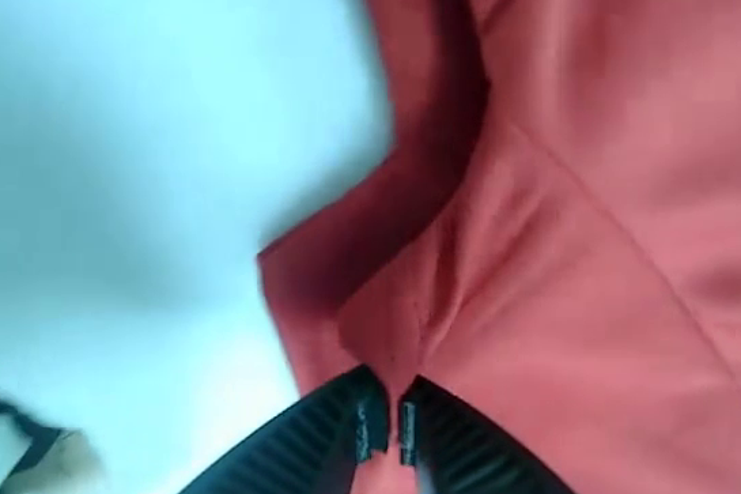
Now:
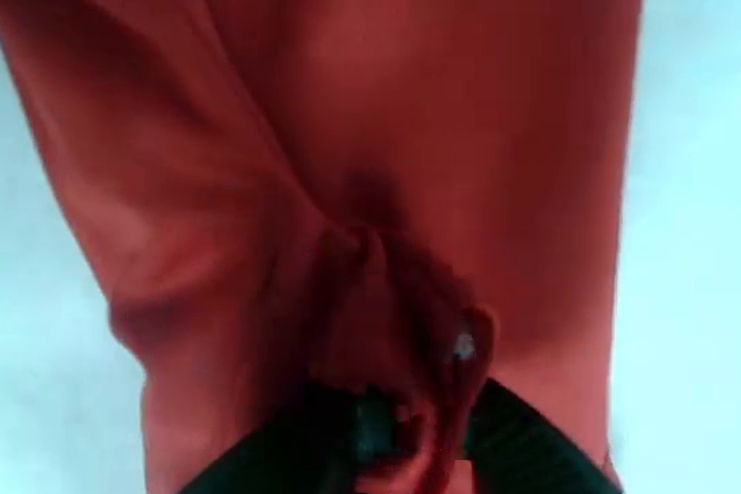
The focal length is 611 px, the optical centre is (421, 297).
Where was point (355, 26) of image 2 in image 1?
out of view
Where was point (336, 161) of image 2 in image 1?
out of view
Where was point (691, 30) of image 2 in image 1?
out of view
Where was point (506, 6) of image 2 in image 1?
out of view
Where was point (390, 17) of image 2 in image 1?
out of view
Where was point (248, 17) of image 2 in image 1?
out of view
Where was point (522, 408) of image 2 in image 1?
on the gripper
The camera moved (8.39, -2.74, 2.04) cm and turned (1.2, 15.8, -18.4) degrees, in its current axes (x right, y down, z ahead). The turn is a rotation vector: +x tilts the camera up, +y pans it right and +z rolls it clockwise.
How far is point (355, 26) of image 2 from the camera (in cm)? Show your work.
Same point in image 1: out of view, so can't triangulate
Depth by eye ≈ 10.4 cm
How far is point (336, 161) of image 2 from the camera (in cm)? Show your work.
Same point in image 1: out of view, so can't triangulate
Depth by eye ≈ 11.3 cm
